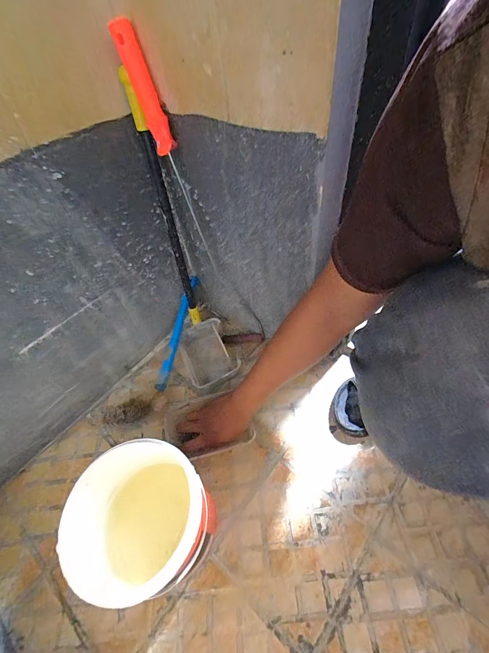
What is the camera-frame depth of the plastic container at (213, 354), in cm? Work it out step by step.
Edge pixels: (195, 324), (219, 383)
Actual span parallel to the image plane ≈ 15.7 cm
Apparent span = √((219 - 195)² + (383 - 324)²) = 64 px
Focal length ≈ 300 px
Distance = focal length · actual span / apparent span = 300 · 15.7 / 64 = 73.6 cm
